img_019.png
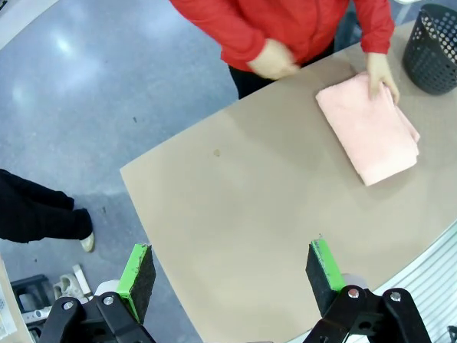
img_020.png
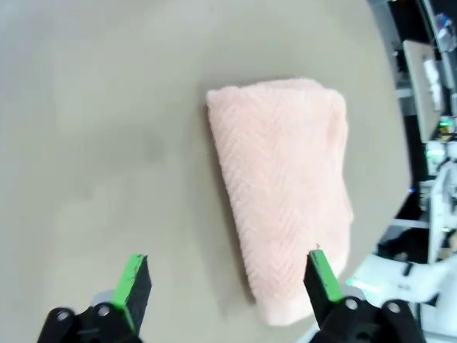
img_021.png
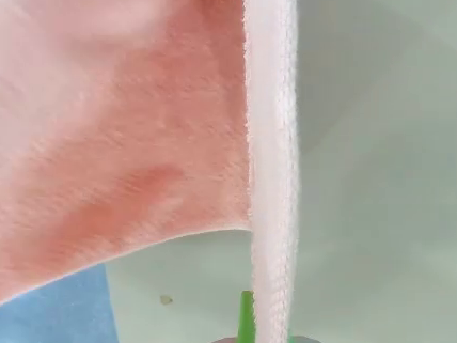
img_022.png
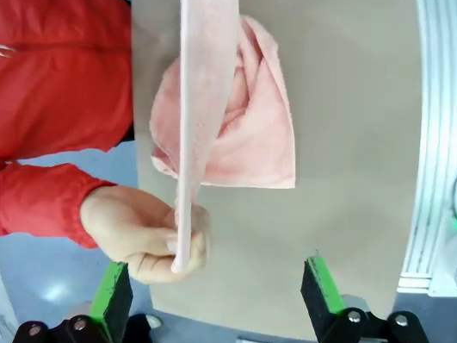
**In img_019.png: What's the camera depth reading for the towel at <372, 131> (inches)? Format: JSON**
{"estimate_in": 24.1}

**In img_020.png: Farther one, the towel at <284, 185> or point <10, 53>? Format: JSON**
{"estimate": "towel at <284, 185>"}

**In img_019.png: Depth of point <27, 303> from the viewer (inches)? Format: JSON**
{"estimate_in": 58.3}

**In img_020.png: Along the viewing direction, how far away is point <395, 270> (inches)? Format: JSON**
{"estimate_in": 26.2}

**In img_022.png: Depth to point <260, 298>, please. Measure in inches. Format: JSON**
{"estimate_in": 26.3}

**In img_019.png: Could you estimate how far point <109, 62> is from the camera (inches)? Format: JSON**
{"estimate_in": 74.8}

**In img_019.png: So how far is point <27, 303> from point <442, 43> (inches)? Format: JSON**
{"estimate_in": 106.4}

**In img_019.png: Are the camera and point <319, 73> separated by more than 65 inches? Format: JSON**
{"estimate": false}

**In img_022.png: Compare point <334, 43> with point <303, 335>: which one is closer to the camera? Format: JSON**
{"estimate": "point <334, 43>"}

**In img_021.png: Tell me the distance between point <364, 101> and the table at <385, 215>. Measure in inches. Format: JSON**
{"estimate_in": 5.8}

